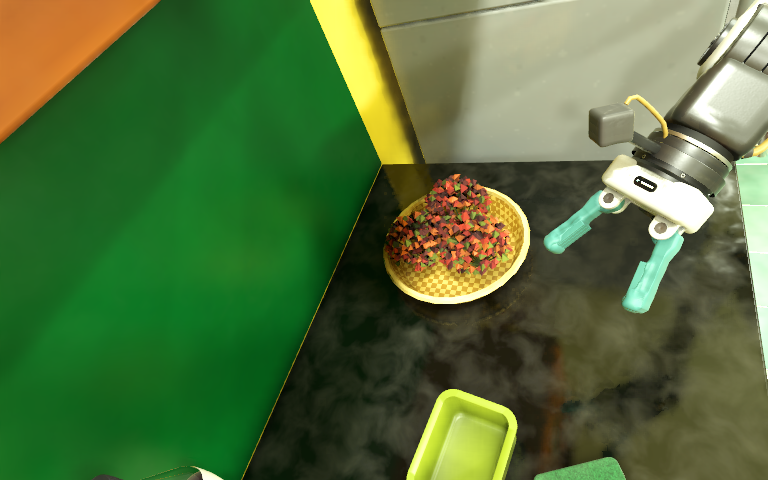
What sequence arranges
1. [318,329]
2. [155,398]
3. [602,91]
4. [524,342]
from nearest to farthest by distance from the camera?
[155,398] → [524,342] → [318,329] → [602,91]

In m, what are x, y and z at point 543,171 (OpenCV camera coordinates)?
(0.282, -0.121, 0.790)

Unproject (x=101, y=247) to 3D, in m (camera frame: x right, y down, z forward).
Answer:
(-0.272, 0.007, 0.429)

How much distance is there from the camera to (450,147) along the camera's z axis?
100.7cm

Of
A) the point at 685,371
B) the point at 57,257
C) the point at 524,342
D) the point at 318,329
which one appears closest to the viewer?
the point at 57,257

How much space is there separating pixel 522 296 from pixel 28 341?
1.888 feet

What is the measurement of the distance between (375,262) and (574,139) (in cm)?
47.1

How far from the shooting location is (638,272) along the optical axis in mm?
355

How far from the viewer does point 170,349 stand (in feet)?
1.66

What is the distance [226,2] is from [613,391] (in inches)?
26.34

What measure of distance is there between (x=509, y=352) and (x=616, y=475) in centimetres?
18.7

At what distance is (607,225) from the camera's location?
2.235ft

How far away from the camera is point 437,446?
544 millimetres

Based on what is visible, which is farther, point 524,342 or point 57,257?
point 524,342

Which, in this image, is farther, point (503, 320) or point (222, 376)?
point (503, 320)

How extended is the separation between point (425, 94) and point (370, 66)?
12.4 cm

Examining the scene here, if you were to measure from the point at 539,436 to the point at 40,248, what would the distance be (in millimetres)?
554

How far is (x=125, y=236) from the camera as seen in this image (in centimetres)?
45.0

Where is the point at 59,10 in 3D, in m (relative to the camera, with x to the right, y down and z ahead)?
(-0.064, -0.045, 0.088)

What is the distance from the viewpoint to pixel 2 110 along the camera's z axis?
81 millimetres

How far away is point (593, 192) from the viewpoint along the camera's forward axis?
0.73 m

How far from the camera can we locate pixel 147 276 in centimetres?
47.5

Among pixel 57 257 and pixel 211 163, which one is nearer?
pixel 57 257
